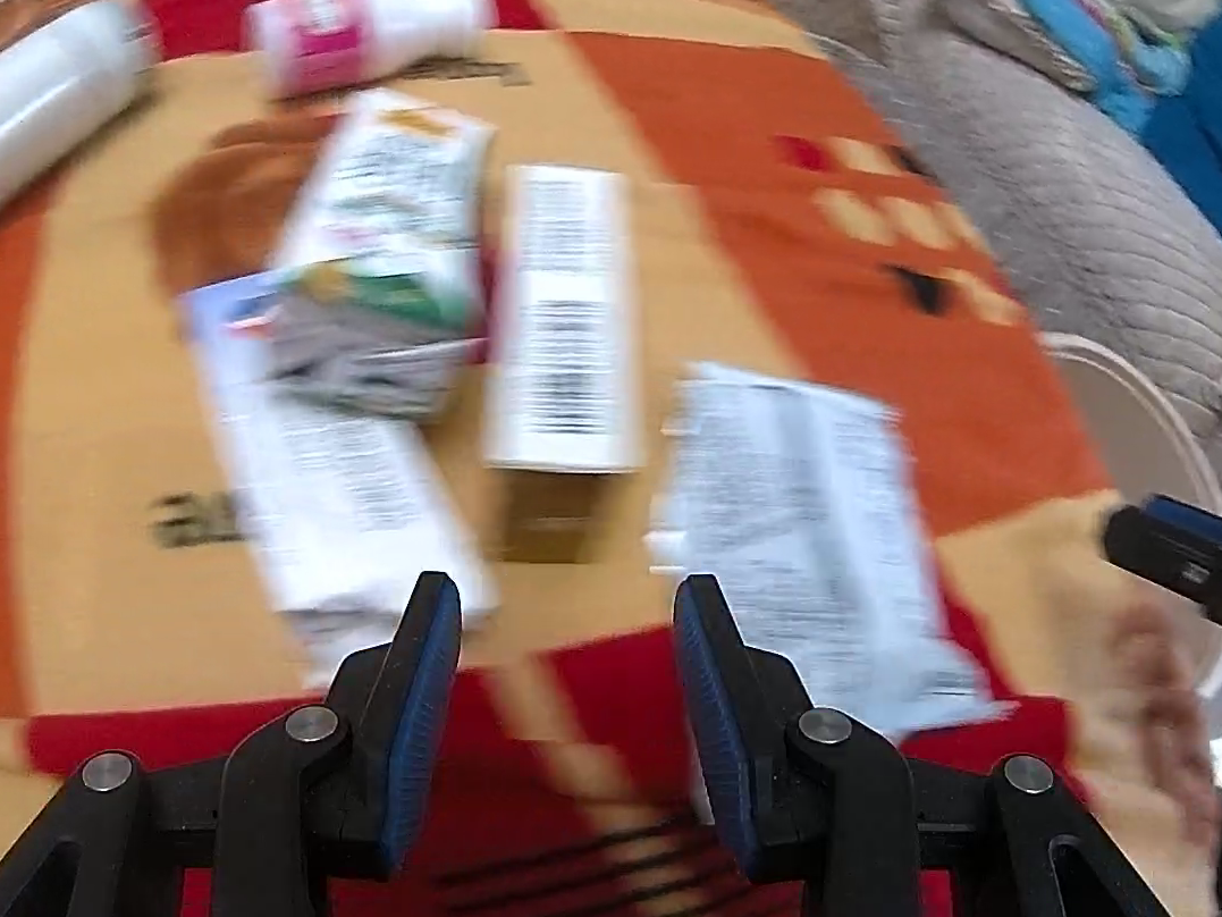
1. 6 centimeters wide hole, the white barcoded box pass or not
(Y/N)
Y
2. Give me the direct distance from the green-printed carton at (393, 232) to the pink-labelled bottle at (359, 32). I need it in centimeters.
16.7 centimeters
